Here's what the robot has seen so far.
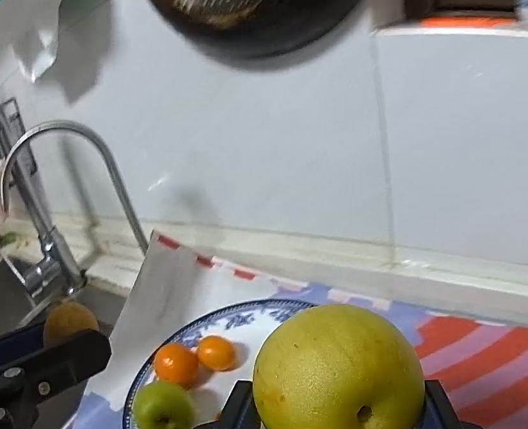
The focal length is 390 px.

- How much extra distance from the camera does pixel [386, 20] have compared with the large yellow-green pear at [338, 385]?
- around 18.3 centimetres
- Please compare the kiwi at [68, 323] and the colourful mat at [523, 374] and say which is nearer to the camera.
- the kiwi
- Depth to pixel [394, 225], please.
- around 32.8 centimetres
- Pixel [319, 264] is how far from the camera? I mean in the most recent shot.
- around 37.7 centimetres
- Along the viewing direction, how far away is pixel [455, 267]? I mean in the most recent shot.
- around 30.7 centimetres
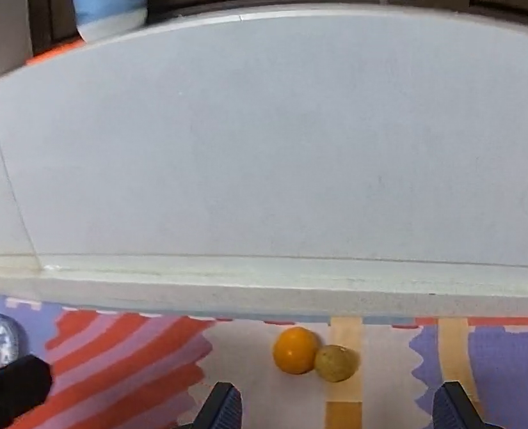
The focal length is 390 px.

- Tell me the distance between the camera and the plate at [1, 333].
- around 34.2 centimetres
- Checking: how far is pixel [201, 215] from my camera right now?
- around 31.2 centimetres
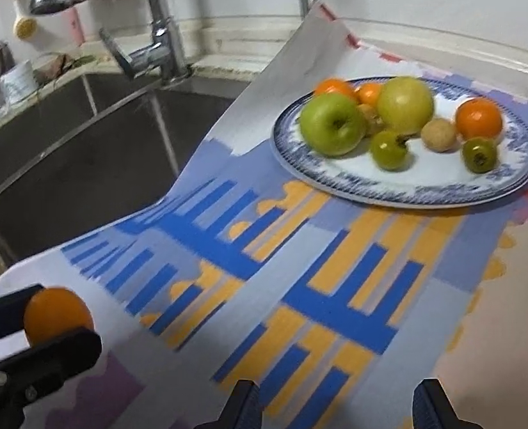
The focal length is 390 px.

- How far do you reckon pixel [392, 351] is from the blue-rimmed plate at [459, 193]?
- around 12.1 centimetres
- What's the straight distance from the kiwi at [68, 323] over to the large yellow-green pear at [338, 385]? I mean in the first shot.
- around 12.5 centimetres
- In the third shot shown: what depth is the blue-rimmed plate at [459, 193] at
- around 23.2 centimetres
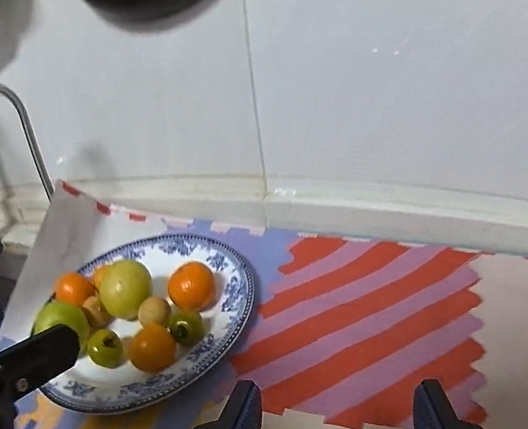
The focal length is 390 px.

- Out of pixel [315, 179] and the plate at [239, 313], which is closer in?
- the plate at [239, 313]
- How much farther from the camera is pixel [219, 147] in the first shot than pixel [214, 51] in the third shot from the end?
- 15.0 centimetres
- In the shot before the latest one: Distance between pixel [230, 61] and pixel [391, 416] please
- around 54.7 centimetres
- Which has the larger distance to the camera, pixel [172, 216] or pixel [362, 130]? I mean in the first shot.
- pixel [172, 216]
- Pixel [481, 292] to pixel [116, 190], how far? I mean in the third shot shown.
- around 39.6 centimetres
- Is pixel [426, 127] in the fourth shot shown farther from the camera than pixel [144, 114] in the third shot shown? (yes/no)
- no
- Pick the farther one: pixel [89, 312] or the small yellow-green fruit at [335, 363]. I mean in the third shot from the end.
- pixel [89, 312]
